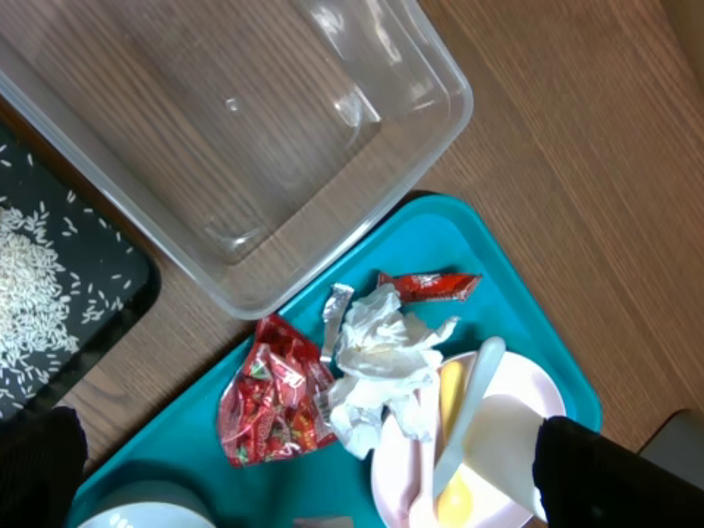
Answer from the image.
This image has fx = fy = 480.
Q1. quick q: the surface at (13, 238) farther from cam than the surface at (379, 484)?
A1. Nope

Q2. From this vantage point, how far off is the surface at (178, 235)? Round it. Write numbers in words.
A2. Thirty centimetres

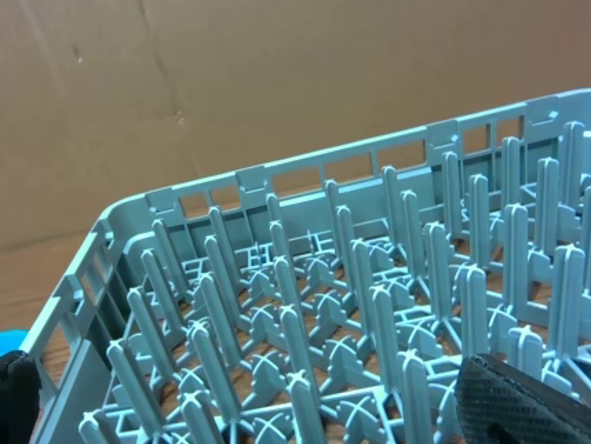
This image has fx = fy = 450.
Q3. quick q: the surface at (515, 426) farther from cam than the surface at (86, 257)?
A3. Nope

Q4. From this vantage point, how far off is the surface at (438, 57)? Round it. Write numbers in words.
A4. Fifty-six centimetres

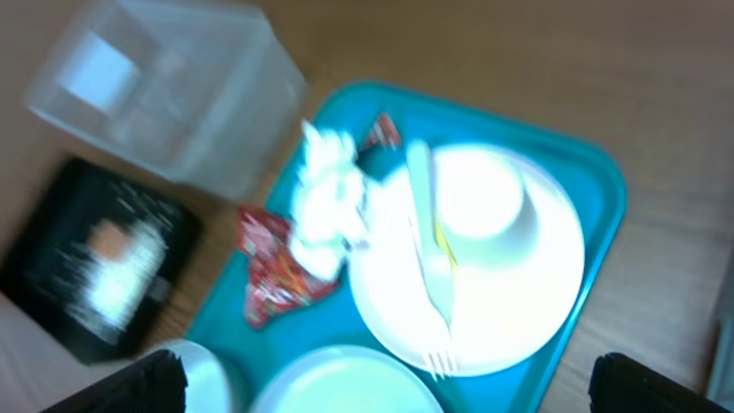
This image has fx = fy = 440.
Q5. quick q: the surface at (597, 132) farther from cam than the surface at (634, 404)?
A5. Yep

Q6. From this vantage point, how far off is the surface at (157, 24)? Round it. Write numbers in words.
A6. Fifty-nine centimetres

